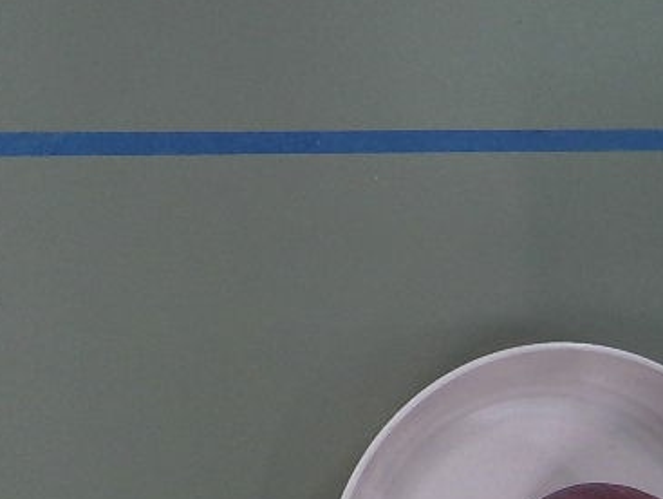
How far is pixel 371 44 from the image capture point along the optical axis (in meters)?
0.380

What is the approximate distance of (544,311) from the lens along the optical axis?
36.9 cm

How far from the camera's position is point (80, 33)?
365mm

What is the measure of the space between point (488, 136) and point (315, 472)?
166 millimetres

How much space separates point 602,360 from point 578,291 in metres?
0.040

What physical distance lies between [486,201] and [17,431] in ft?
0.724

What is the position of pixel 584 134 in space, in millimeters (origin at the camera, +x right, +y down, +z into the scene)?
(114, -52, 386)

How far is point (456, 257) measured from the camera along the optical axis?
14.49 inches

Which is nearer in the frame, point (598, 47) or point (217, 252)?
point (217, 252)

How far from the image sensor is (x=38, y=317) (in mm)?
342

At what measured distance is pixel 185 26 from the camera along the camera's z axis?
37.2 centimetres

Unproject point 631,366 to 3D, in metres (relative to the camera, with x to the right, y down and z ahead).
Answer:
(0.124, 0.048, 0.343)

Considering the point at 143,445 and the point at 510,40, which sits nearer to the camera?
the point at 143,445

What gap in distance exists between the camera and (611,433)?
355 millimetres

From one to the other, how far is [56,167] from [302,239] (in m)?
0.106

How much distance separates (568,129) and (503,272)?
0.073m

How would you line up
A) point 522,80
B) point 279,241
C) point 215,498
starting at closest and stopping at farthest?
point 215,498, point 279,241, point 522,80

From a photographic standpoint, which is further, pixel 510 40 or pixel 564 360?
pixel 510 40

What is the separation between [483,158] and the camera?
37.8cm

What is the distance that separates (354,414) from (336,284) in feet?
0.184

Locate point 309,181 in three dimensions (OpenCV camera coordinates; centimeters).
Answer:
(-0.9, -2.9, 36.6)

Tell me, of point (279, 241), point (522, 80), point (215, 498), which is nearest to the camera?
point (215, 498)

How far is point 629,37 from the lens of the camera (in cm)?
39.7
